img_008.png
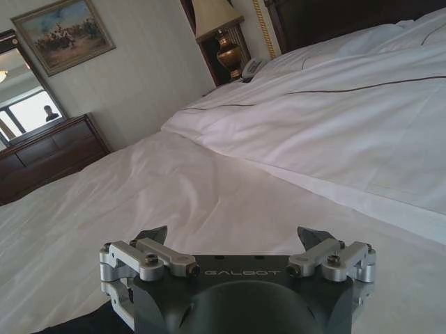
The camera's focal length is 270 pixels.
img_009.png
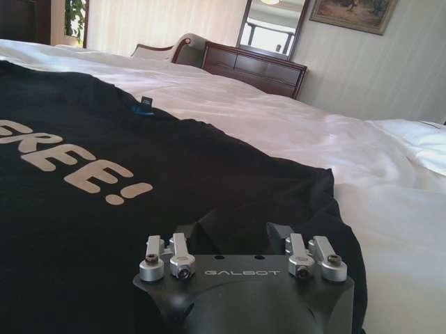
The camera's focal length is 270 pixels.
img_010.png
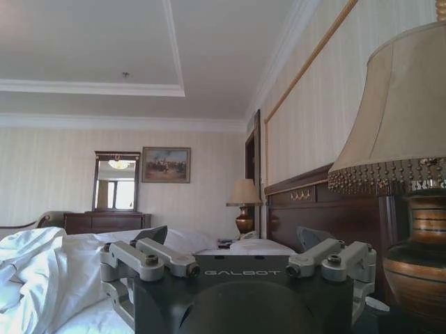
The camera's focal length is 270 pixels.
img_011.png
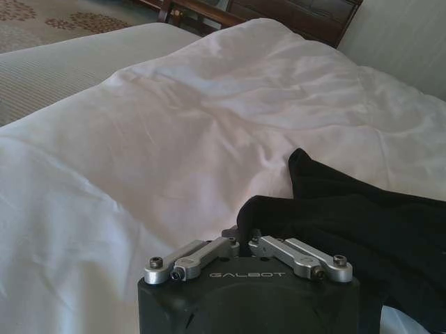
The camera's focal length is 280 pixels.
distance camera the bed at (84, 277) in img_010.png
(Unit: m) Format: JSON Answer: {"estimate_m": 1.04}
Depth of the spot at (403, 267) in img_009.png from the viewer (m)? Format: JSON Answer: {"estimate_m": 0.21}
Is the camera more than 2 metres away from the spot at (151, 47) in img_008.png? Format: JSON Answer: {"estimate": true}
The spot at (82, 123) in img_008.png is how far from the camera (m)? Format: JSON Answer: {"estimate_m": 2.67}
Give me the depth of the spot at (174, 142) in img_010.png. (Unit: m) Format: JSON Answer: {"estimate_m": 4.46}
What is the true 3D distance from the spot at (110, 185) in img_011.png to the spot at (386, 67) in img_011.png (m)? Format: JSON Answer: {"estimate_m": 3.39}
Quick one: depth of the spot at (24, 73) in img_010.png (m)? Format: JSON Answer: {"estimate_m": 3.24}
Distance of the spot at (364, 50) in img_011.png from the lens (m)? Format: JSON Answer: {"estimate_m": 2.86}
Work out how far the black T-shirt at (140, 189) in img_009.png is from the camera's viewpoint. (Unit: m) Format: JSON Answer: {"estimate_m": 0.24}
